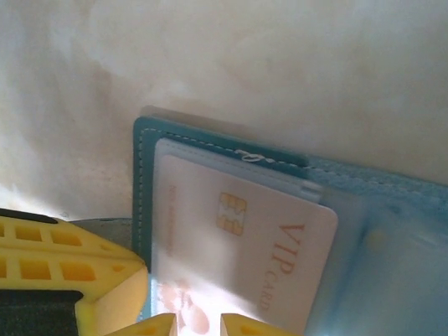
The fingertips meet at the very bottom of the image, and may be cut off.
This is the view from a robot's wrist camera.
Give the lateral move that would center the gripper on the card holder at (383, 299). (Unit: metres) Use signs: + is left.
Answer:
-0.042
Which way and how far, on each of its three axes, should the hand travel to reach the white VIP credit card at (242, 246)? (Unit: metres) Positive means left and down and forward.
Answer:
-0.012, -0.021, 0.011
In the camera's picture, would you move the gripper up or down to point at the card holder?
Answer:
up
